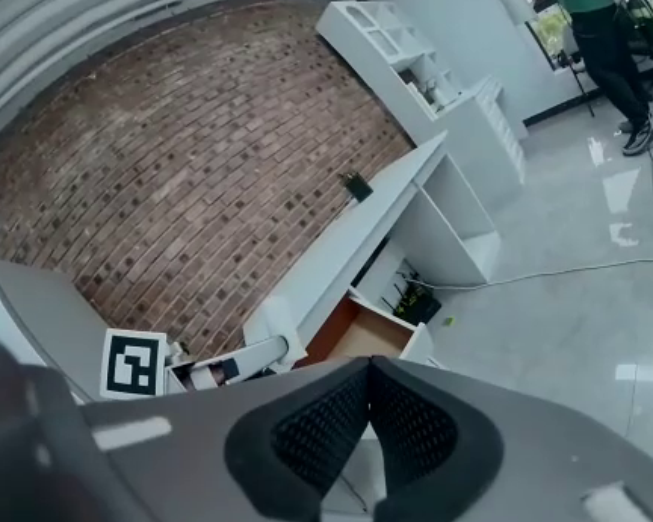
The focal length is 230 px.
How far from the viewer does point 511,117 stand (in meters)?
1.487

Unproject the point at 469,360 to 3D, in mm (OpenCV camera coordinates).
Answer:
(594, 448, 825)

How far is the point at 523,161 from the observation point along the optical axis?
1283 mm

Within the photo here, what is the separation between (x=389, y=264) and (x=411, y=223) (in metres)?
0.296

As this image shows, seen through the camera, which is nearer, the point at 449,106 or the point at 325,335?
the point at 325,335

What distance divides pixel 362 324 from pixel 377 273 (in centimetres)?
51.1

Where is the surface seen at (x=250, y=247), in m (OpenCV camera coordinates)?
(-0.376, -0.064, 1.131)

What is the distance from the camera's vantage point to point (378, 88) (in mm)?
1400

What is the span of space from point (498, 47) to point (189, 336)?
3.226m

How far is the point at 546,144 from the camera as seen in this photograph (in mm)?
1218

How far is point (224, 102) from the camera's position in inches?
43.31

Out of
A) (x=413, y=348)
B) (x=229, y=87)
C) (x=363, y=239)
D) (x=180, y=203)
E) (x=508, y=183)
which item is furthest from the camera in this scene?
(x=508, y=183)

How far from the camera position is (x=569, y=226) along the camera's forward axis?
2.435 feet

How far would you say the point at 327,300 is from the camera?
2.101 ft

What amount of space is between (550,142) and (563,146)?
0.178m

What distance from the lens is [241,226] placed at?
44.12 inches

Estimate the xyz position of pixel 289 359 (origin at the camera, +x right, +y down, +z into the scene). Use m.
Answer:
(-0.046, 0.115, 0.266)

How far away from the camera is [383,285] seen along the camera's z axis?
1238 millimetres

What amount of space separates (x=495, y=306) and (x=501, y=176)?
1005 mm

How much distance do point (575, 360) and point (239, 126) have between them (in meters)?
1.820

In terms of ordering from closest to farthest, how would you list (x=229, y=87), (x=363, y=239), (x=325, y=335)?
(x=363, y=239)
(x=325, y=335)
(x=229, y=87)

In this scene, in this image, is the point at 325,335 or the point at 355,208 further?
the point at 355,208

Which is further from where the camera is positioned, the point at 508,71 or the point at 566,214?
the point at 508,71
